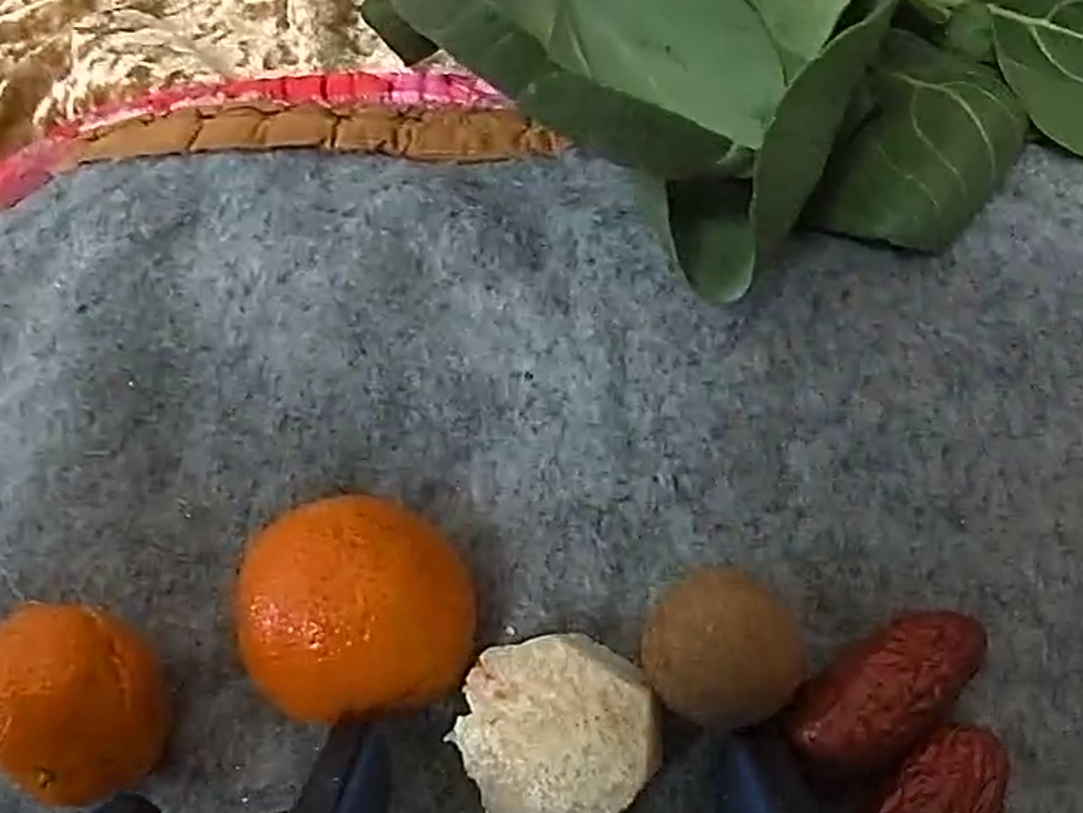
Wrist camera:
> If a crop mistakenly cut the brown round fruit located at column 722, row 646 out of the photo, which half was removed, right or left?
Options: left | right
right
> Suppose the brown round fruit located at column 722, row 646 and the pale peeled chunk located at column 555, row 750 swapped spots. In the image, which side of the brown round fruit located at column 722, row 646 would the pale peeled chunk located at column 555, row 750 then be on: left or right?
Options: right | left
right
